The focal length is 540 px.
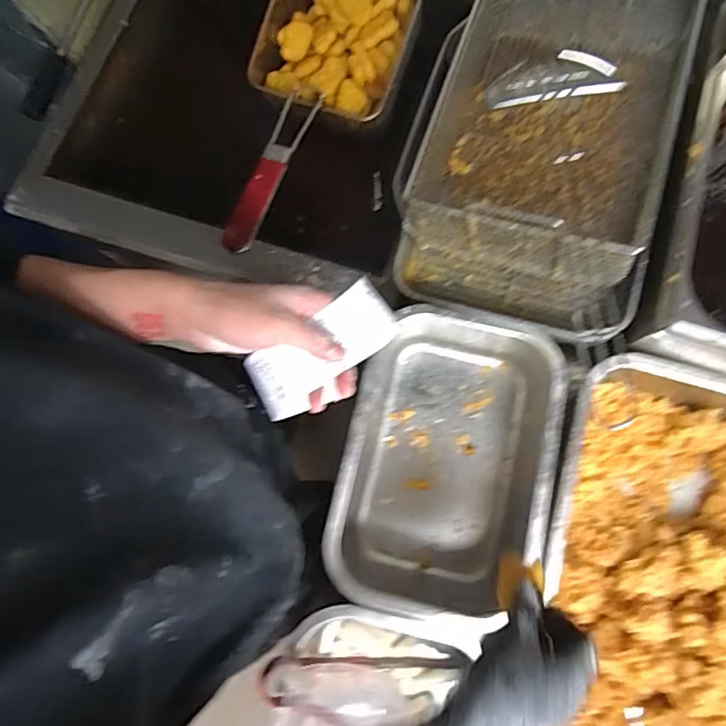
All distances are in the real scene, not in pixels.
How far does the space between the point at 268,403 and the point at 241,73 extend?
63.7cm

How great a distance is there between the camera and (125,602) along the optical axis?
11.39 inches

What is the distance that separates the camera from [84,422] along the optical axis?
31.4cm

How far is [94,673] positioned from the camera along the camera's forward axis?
0.286m

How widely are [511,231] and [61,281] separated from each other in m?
0.410

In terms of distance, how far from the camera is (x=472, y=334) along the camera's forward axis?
2.043 feet

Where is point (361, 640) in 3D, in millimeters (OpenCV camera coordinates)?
(2, 310, 648)

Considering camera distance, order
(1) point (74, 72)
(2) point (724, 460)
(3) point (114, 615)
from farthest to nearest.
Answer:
(1) point (74, 72)
(2) point (724, 460)
(3) point (114, 615)

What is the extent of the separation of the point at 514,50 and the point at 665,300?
42.1cm

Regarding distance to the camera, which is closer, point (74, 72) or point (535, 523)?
point (535, 523)

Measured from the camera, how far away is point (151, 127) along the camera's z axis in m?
0.837

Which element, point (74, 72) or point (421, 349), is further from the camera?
point (74, 72)

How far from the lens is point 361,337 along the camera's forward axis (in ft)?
1.504

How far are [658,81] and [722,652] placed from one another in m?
0.661

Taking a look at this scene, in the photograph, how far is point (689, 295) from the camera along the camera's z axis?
0.526 meters

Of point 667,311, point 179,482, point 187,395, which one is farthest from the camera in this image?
point 667,311

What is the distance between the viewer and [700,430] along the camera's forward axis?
2.058 ft

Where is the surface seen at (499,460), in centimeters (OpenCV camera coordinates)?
(17.0, 11.6, 67.1)

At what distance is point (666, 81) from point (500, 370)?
428 mm

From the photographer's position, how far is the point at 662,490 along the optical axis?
0.645 m

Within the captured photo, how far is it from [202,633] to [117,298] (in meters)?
0.255

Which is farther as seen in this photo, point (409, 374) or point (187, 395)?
point (409, 374)

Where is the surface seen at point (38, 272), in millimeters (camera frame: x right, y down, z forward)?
(-242, -71, 418)
